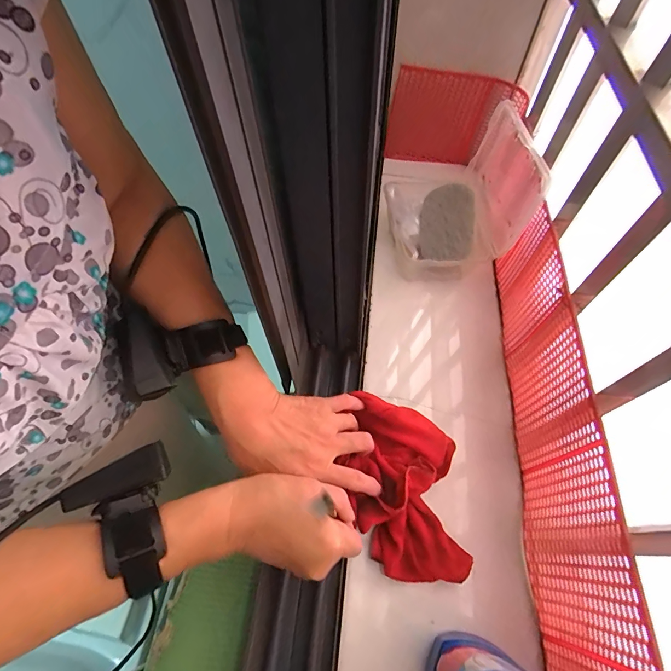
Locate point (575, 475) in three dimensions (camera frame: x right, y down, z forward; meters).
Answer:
(0.219, 0.127, 0.338)

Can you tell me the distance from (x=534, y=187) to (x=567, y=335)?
209mm

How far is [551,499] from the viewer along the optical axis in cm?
36.9

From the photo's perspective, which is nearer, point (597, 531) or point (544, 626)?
point (597, 531)

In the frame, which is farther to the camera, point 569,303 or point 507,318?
point 507,318

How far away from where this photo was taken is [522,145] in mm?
479

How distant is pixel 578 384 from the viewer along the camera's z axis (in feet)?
1.136

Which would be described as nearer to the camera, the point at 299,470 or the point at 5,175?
the point at 5,175

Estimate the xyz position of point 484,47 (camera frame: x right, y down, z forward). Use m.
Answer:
(0.229, -0.444, 0.571)

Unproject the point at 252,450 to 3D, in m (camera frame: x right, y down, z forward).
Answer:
(-0.071, 0.098, 0.316)

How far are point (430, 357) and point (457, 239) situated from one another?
407mm

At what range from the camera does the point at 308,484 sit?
312 mm

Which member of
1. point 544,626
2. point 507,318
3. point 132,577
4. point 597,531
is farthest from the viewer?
point 507,318

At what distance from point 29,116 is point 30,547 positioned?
252 millimetres

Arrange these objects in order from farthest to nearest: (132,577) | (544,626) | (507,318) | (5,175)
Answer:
(507,318) → (544,626) → (132,577) → (5,175)

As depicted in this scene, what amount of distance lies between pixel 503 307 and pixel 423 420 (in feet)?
0.798

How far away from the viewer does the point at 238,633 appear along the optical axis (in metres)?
0.379

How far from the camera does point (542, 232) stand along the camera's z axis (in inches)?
18.28

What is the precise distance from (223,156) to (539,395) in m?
0.406

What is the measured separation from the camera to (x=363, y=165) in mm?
246

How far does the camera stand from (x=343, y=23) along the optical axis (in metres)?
0.179

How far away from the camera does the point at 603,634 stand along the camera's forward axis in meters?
0.279

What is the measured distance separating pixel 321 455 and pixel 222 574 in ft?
0.651
